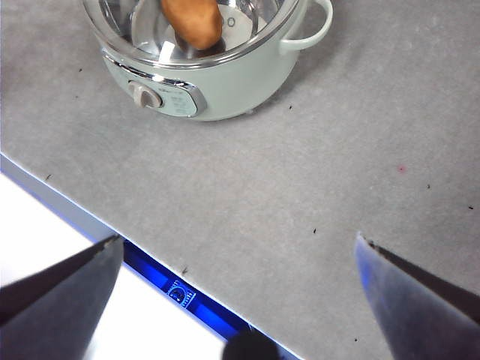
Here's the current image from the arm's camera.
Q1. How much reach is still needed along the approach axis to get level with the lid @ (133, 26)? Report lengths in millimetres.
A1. 363

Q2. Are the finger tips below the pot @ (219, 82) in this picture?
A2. yes

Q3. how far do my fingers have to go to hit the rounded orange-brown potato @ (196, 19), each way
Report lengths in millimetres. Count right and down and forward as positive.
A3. -54, -101, +294

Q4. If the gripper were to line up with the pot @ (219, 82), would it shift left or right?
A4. left

